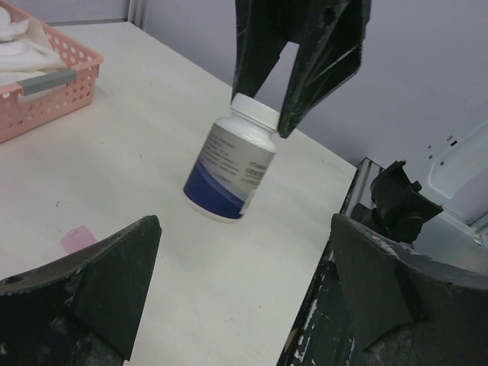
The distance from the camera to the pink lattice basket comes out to 42.0 centimeters.
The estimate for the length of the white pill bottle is 8.4 centimeters.
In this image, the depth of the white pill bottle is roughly 19.6 centimeters.
